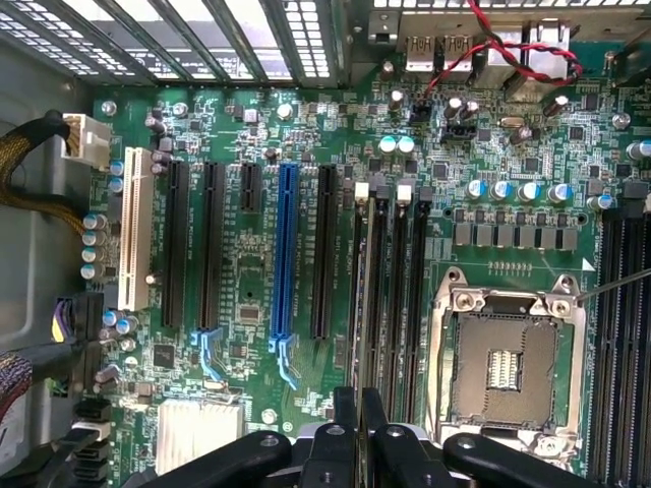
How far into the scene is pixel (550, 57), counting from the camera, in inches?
6.9 in

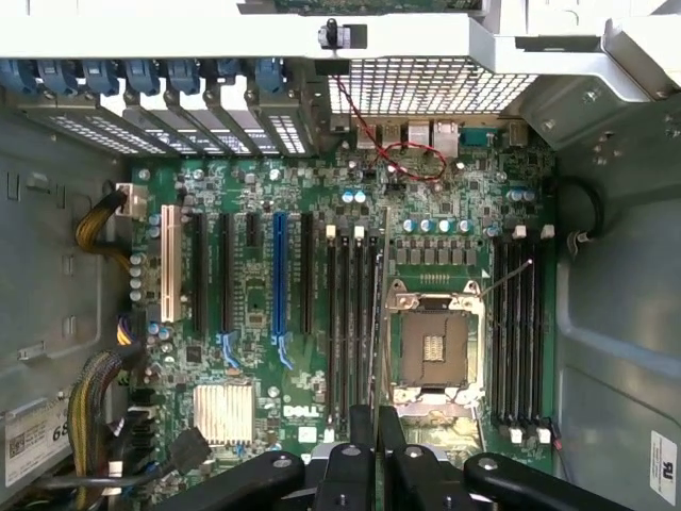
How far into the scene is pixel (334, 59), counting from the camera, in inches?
6.6 in

